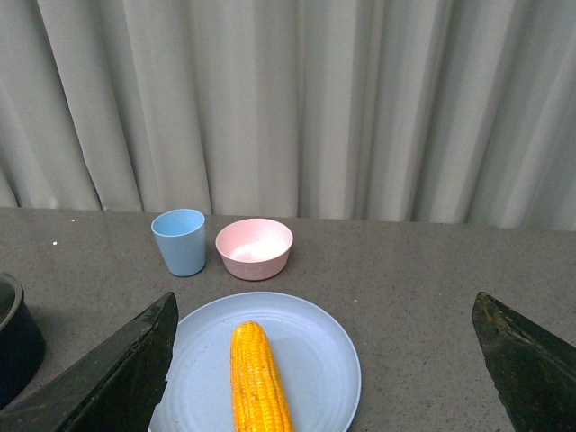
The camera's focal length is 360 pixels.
Give the pixel coordinates of the corn. <259, 379>
